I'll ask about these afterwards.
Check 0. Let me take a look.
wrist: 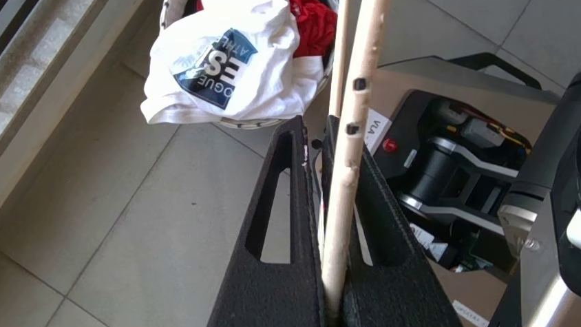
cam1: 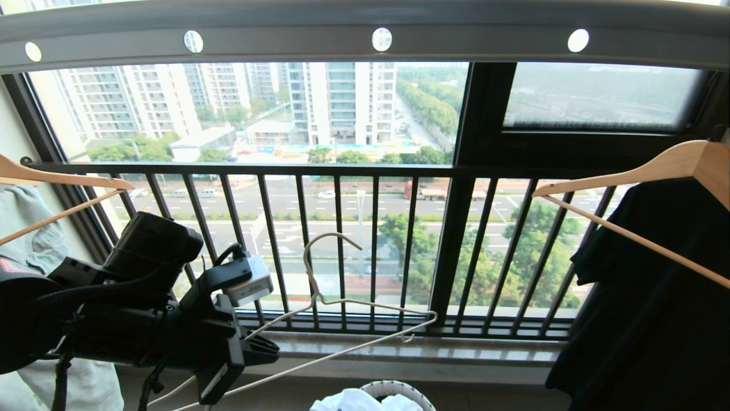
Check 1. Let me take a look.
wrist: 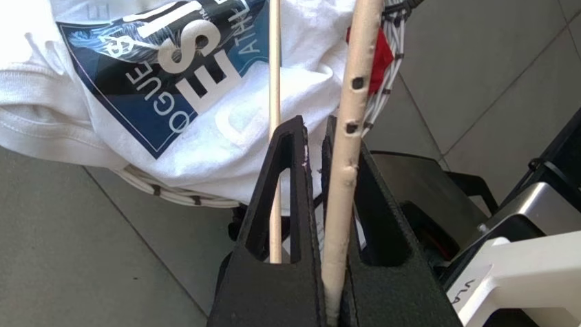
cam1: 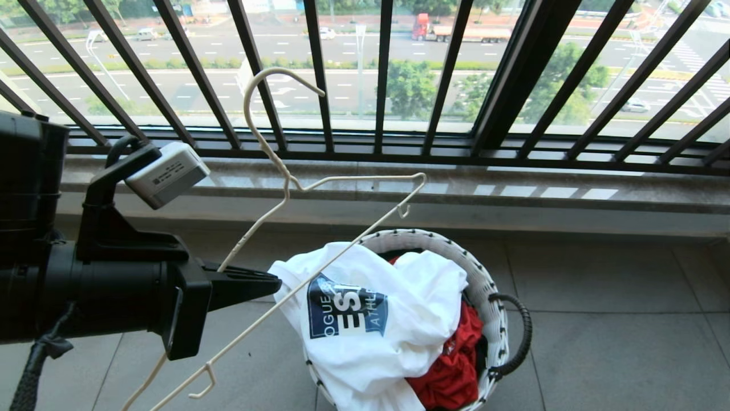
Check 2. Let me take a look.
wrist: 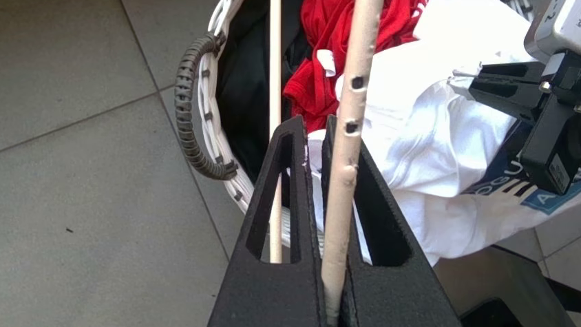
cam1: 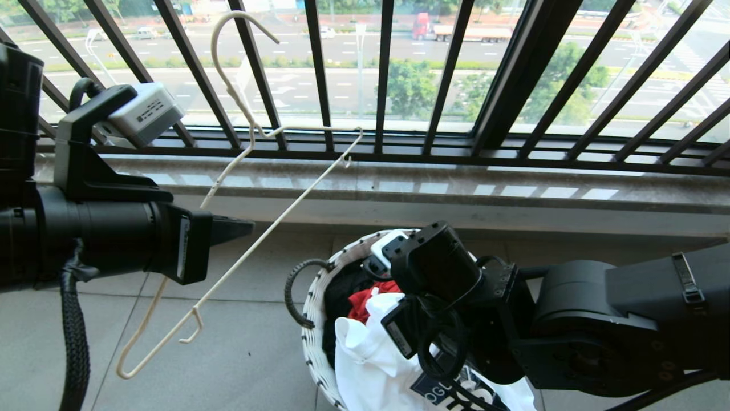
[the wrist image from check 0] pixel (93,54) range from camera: 1038 millimeters
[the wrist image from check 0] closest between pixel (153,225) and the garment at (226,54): The garment at (226,54)
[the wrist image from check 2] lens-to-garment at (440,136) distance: 360 millimeters
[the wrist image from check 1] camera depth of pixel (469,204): 710 millimeters
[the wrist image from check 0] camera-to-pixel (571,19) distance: 1208 millimeters
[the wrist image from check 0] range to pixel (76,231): 1151 millimeters
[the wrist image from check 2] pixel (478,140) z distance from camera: 394 millimeters
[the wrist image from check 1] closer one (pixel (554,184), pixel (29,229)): Pixel (554,184)
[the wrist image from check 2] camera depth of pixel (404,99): 365 millimeters
